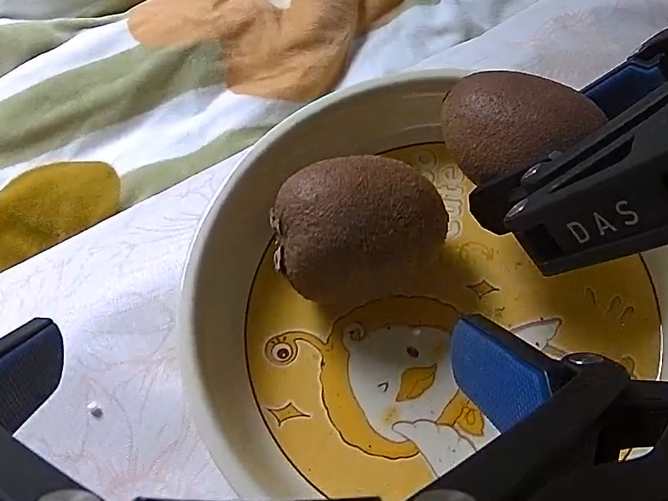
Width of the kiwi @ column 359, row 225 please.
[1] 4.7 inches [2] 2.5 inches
2
